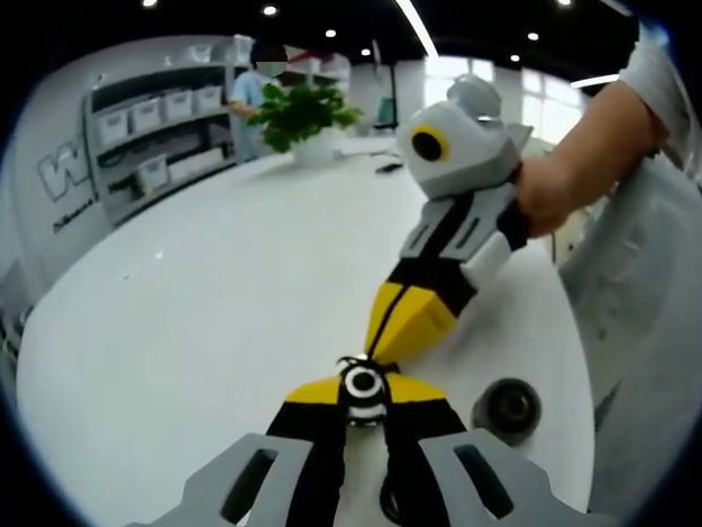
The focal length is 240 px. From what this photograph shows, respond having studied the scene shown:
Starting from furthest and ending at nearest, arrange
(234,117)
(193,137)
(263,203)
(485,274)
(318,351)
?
1. (193,137)
2. (234,117)
3. (263,203)
4. (318,351)
5. (485,274)

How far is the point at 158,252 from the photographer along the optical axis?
334 mm

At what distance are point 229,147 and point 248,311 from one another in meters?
2.90

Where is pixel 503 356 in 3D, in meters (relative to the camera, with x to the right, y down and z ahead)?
(0.110, 0.067, 0.138)

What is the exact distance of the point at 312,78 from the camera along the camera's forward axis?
9.039 ft

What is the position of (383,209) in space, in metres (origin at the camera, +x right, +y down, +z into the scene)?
(0.051, -0.086, 0.371)

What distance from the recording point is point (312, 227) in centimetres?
33.3

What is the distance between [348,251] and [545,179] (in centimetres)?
21.3

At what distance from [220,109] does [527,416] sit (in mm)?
2556

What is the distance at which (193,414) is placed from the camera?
114 mm

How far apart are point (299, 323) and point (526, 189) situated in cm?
20.2

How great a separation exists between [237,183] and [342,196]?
45.8 centimetres

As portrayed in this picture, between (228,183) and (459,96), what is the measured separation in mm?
796

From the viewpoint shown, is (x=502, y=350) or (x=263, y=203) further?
(x=263, y=203)

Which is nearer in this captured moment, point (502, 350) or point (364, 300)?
point (502, 350)

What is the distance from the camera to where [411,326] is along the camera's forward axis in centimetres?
11.5

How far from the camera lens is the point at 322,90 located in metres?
0.61

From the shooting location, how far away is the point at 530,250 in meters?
0.25

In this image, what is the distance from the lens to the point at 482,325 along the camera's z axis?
0.17m

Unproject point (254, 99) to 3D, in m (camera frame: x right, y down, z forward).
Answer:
(-0.656, -1.100, 1.230)

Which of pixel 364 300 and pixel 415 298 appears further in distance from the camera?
pixel 364 300

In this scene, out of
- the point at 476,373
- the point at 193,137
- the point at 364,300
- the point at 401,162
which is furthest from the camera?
the point at 193,137

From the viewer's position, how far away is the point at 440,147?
0.446 feet
